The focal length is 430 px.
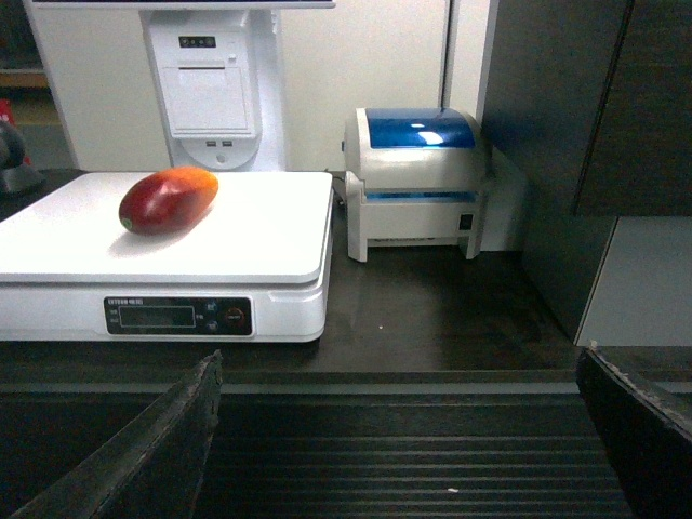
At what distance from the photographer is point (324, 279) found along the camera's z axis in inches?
17.13

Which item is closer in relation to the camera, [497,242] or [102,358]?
[102,358]

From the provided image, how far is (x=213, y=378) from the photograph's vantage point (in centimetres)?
9.5

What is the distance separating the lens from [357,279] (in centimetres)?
53.1

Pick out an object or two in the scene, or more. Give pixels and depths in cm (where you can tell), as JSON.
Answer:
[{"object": "scale", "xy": [271, 231]}, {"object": "mango", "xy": [168, 199], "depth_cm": 40.3}, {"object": "dark cabinet", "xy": [573, 142], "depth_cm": 29.0}]

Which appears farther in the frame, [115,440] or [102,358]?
[102,358]

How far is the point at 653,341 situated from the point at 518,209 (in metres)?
0.21

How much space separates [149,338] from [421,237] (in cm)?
32.6

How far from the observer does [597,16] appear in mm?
264

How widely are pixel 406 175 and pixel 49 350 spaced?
1.324 feet

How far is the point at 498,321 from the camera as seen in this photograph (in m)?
0.46

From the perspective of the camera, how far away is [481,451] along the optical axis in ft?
1.44

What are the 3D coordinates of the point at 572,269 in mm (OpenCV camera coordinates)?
(210, 2, 422)

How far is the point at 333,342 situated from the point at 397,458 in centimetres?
13.9

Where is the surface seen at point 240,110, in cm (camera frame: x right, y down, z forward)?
(-15.9, -21.8, 60.3)

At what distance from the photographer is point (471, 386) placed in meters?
0.41

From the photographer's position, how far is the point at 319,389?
40.5cm

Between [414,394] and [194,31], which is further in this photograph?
[194,31]
